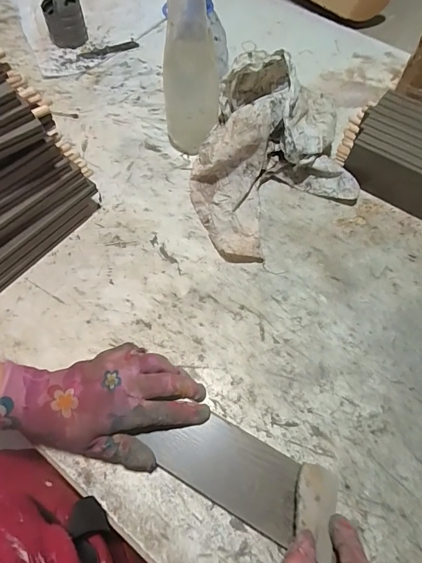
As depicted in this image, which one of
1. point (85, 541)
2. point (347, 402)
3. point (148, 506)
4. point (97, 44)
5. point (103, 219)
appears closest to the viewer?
point (85, 541)

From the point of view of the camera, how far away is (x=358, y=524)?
33.3 cm

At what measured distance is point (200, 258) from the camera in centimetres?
45.5

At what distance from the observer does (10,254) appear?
417 mm

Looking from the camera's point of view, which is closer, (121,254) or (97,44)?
(121,254)

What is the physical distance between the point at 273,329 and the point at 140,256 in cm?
18.8

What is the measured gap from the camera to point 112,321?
417 mm

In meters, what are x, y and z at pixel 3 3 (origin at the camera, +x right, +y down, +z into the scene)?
(-0.418, -0.559, 0.723)

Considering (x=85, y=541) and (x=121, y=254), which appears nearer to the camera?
(x=85, y=541)

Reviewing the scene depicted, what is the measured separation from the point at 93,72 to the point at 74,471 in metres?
0.607

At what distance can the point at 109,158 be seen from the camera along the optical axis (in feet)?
1.734

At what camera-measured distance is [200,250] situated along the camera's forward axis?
18.04 inches

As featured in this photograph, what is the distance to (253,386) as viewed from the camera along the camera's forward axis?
1.263 ft

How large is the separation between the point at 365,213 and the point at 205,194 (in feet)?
0.715

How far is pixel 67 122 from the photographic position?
1.866ft

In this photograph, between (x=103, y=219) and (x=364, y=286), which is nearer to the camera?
(x=364, y=286)

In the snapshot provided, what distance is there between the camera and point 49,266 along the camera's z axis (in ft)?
1.480

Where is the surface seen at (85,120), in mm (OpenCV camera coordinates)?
(-198, -253, 567)

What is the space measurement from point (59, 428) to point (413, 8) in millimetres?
889

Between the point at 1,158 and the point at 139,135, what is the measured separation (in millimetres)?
247

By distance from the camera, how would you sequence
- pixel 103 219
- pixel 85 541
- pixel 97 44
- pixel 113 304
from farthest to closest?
pixel 97 44, pixel 103 219, pixel 113 304, pixel 85 541

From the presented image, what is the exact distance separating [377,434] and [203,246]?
285 mm

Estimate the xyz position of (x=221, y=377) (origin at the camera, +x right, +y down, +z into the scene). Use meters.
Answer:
(0.011, 0.104, 0.389)
